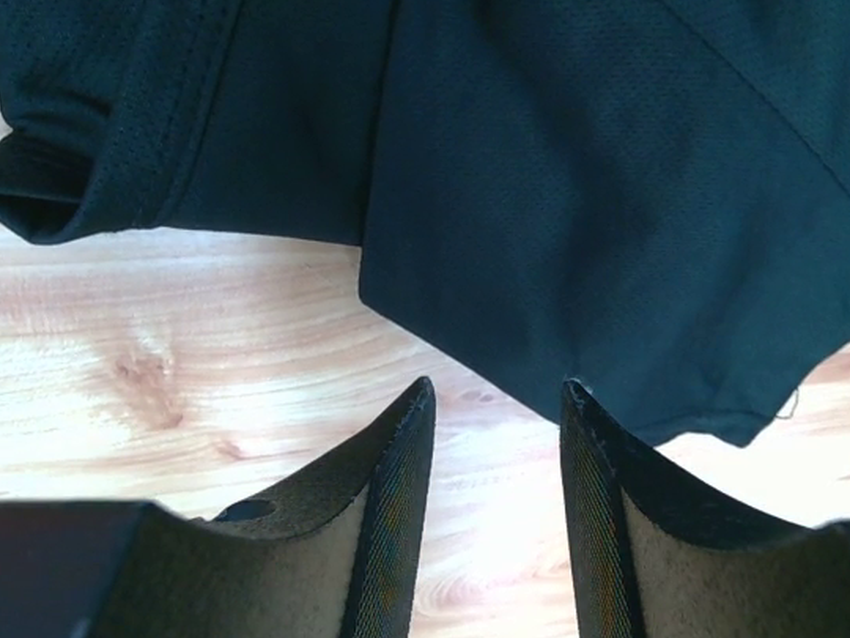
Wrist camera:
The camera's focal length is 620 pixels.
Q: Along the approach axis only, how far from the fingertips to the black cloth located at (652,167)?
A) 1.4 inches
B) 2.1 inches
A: A
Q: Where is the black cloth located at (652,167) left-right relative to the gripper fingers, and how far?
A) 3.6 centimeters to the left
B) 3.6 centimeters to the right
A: B
